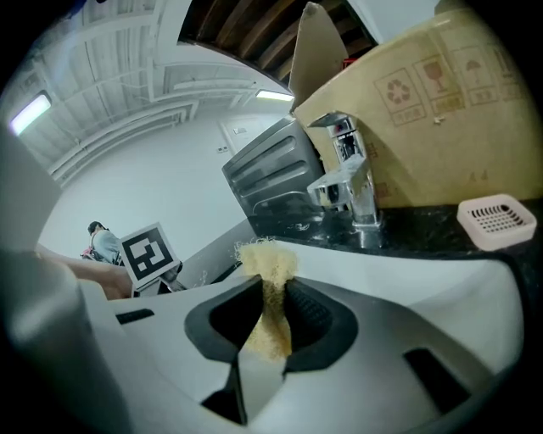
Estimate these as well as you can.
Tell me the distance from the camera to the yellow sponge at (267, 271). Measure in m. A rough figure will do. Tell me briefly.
About 0.1 metres from the camera.
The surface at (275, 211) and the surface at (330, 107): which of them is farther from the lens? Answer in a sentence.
The surface at (275, 211) is further.
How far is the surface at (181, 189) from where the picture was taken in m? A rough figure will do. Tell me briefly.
About 1.6 metres from the camera.
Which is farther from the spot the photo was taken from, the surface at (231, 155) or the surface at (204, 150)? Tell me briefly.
The surface at (231, 155), I'd say.
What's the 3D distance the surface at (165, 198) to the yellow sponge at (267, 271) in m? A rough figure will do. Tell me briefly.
Looks like 2.1 metres.
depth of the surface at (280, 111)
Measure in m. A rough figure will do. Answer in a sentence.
Its depth is about 2.7 metres.
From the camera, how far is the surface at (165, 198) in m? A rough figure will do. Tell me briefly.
Close to 1.5 metres.
